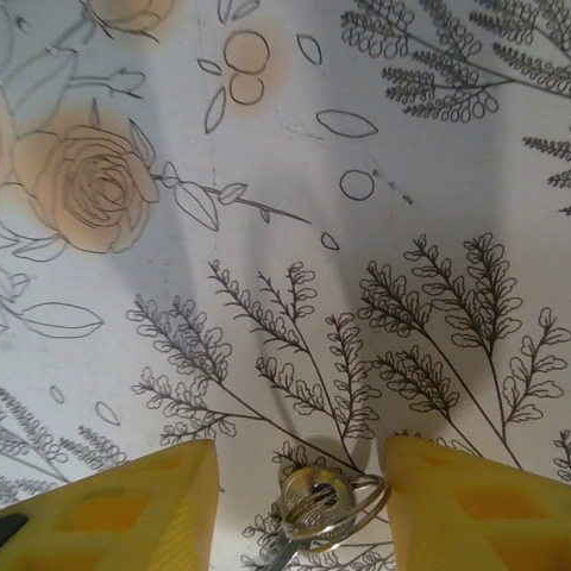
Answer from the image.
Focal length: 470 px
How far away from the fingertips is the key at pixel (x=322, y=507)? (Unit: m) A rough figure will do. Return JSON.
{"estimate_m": 0.01}
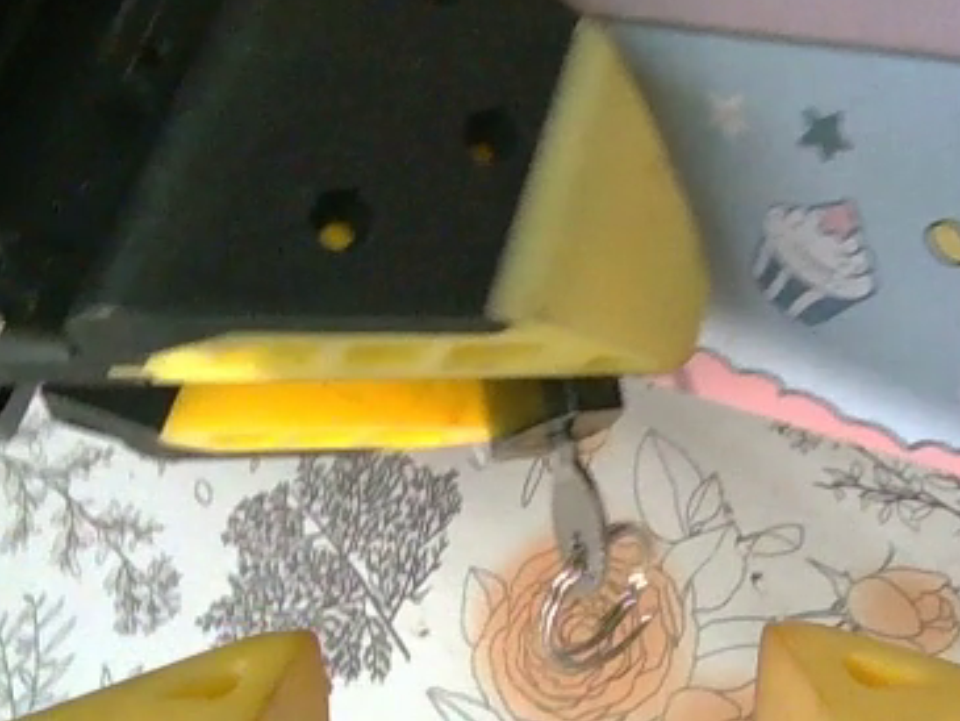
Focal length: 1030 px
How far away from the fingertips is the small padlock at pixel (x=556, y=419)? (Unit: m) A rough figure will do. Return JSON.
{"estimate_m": 0.04}
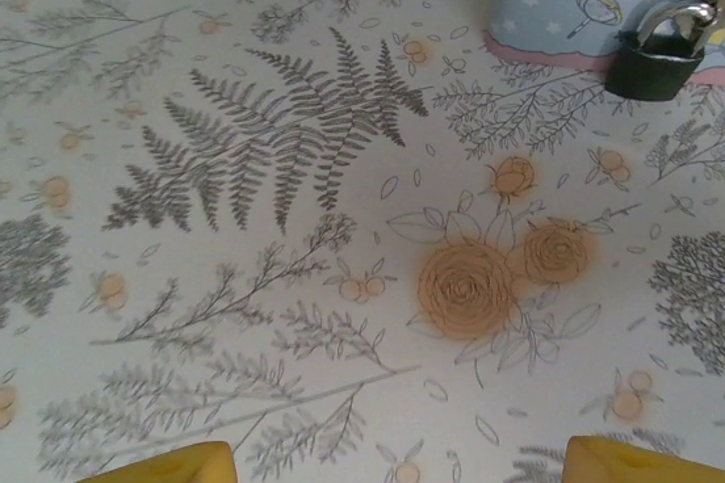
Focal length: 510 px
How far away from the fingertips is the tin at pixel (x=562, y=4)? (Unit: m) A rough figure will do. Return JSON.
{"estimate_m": 0.20}
